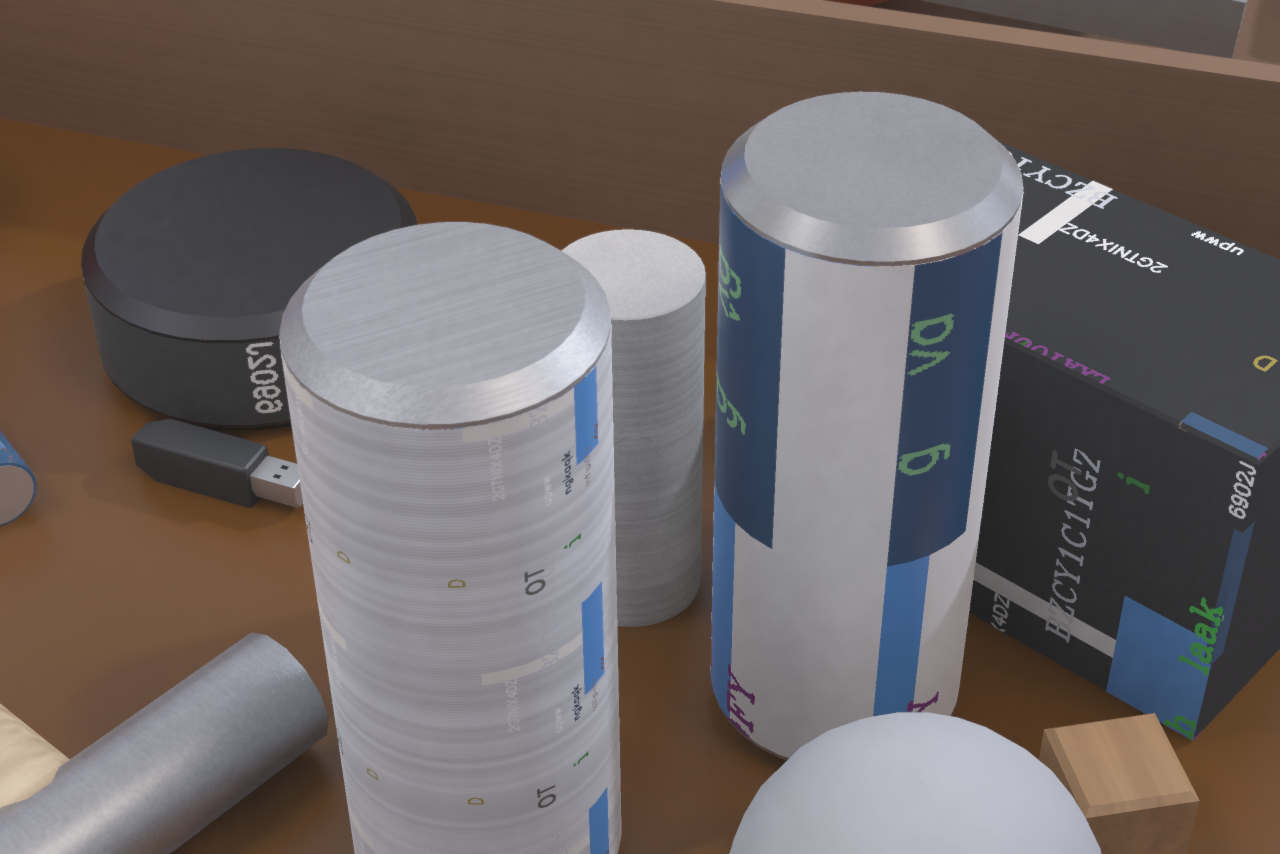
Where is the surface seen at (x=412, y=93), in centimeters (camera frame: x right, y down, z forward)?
(-6.4, -9.4, 58.0)

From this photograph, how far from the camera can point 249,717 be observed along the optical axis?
1.342 ft

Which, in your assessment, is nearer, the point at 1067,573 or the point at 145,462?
the point at 1067,573

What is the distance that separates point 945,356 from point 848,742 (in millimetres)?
69

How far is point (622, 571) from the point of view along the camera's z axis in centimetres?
45.0

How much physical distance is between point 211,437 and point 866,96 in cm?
19.6

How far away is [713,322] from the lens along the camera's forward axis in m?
0.549

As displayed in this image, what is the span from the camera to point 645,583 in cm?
45.2

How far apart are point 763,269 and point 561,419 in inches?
2.14

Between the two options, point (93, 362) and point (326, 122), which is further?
point (326, 122)

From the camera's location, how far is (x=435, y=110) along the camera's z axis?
22.86 inches

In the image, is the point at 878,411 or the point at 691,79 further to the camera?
the point at 691,79

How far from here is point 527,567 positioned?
13.12 inches

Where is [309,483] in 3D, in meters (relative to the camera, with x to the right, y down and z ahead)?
(-0.054, 0.009, 0.334)

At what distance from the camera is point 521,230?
0.584 metres

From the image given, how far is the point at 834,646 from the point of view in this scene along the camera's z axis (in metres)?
0.400

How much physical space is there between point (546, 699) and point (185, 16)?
30.7 centimetres
